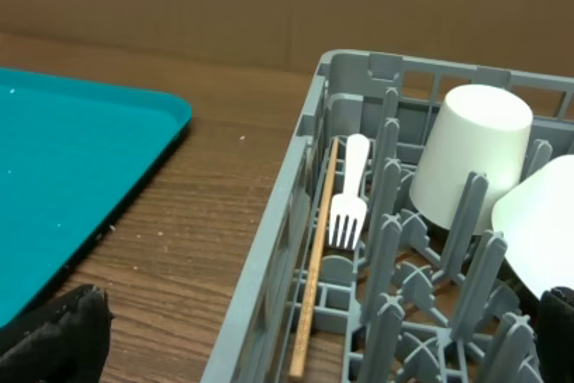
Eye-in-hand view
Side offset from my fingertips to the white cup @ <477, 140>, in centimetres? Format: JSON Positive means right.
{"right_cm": 9.6}
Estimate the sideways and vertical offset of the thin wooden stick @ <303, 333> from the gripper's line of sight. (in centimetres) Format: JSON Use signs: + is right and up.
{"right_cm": -1.1, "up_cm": -12.8}
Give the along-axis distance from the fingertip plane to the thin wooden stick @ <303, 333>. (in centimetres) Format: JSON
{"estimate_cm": 11.3}
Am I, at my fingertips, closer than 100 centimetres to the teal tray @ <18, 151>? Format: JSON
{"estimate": true}
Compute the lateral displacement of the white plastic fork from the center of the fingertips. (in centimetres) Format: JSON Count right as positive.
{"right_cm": 1.6}
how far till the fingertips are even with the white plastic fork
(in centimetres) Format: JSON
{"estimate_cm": 20.5}
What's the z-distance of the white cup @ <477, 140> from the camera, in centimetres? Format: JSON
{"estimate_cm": 28.6}
